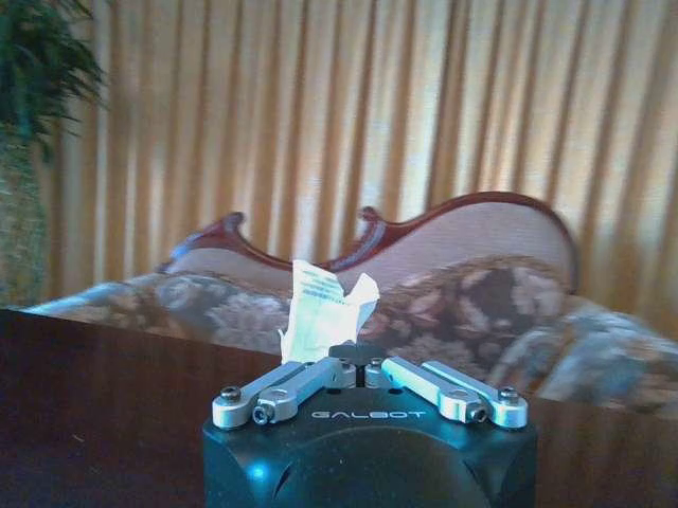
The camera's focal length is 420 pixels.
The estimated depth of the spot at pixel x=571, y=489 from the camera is 332 millimetres.
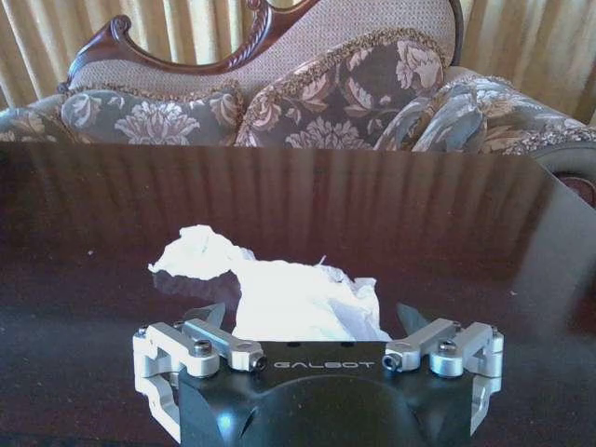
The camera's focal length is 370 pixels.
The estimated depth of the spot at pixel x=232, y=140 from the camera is 1419 millimetres.
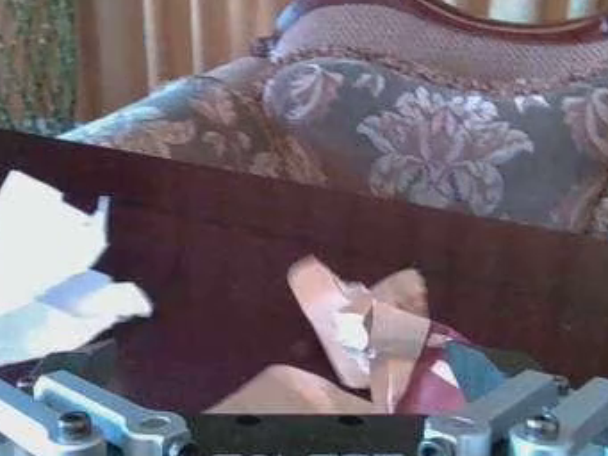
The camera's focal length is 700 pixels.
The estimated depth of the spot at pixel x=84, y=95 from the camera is 2710 millimetres.
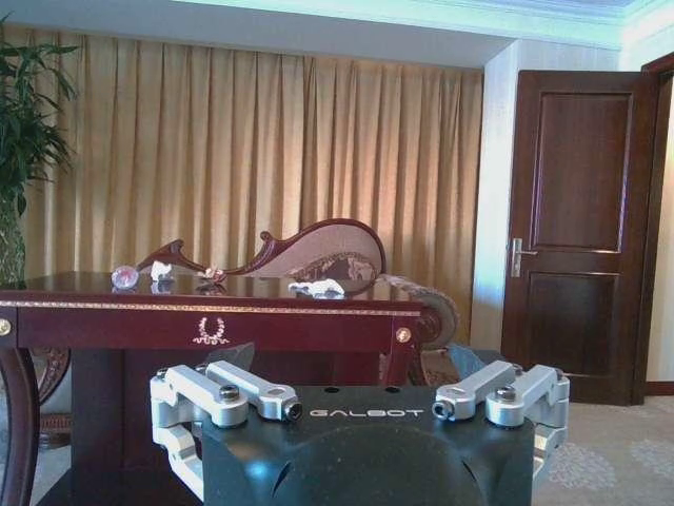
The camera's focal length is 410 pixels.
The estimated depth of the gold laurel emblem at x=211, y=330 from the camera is 1127 millimetres.
